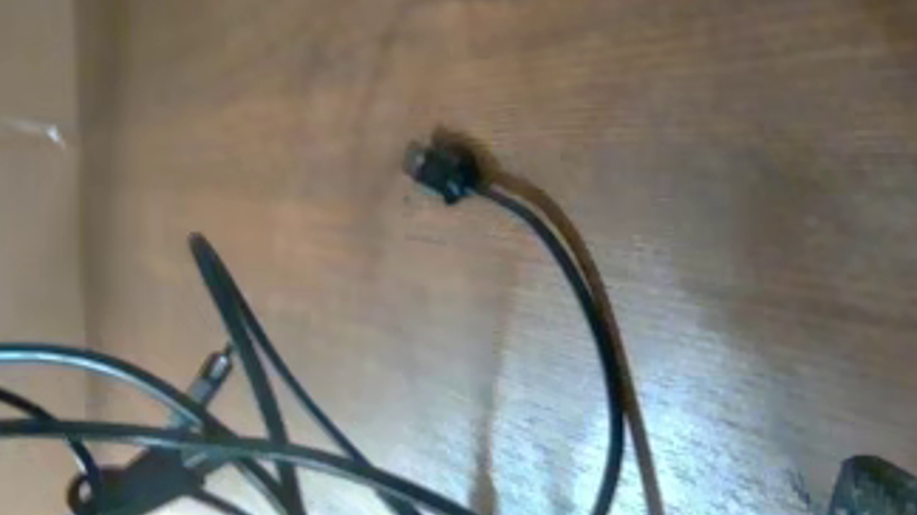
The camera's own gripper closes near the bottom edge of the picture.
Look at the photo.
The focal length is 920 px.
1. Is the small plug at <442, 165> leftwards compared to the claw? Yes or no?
No
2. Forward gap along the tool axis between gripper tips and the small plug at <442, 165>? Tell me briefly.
17.8 cm forward.
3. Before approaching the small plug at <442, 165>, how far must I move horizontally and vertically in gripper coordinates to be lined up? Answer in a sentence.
It's 1.3 cm right and 4.5 cm down.
